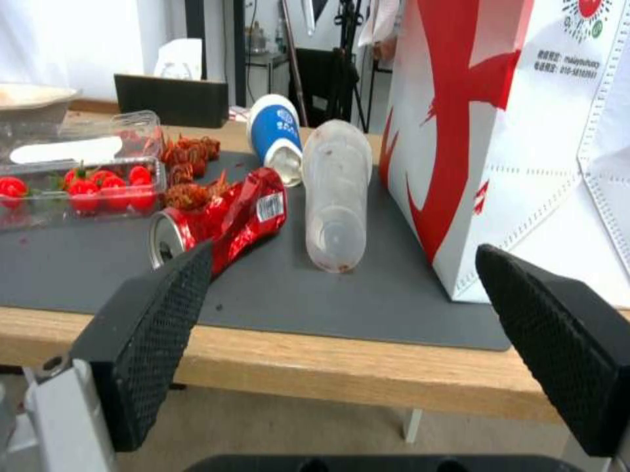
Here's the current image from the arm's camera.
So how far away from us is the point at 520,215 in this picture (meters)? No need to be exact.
0.26

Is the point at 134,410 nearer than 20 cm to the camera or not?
Yes.

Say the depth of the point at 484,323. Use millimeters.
267

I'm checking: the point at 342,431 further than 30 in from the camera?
Yes.

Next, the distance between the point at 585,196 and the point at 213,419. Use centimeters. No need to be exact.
113

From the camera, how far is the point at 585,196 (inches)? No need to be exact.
10

